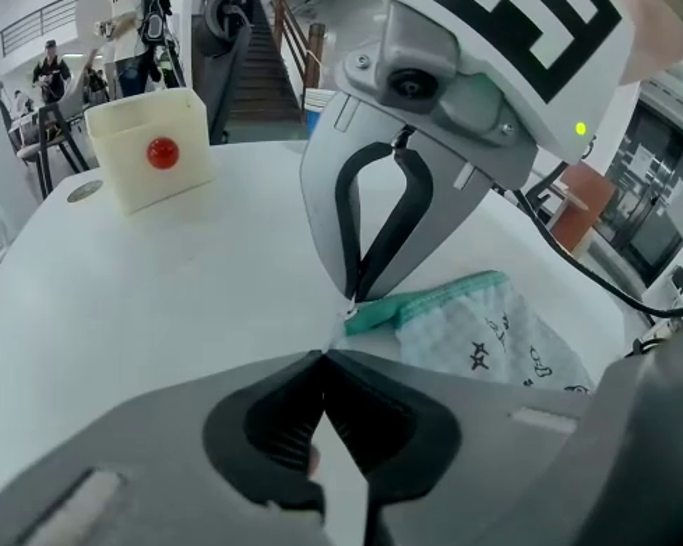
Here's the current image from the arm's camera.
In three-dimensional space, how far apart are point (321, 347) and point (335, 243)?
6.2 cm.

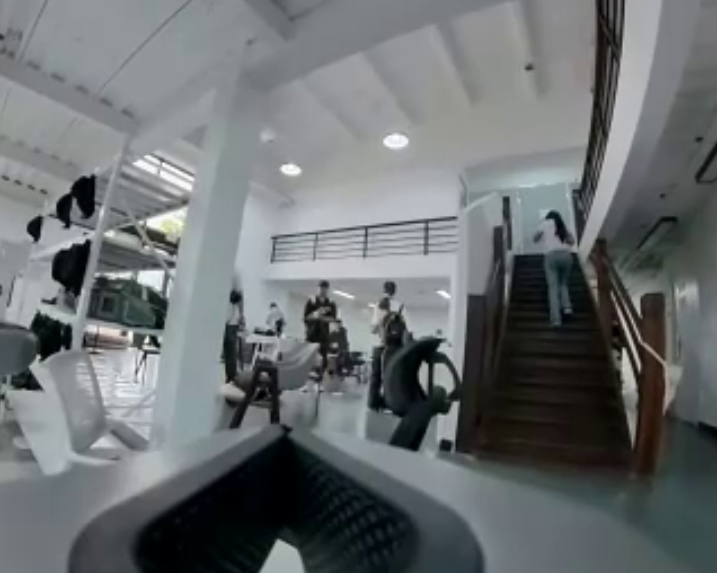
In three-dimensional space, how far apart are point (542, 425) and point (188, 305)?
293.3 cm.

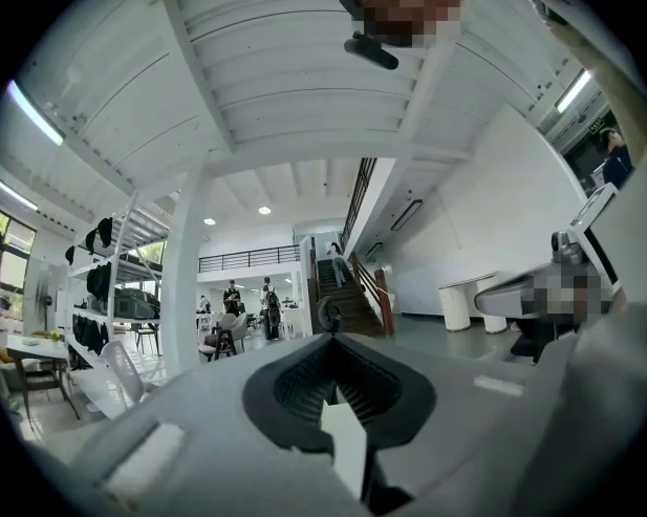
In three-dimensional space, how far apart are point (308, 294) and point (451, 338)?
237.5 cm.

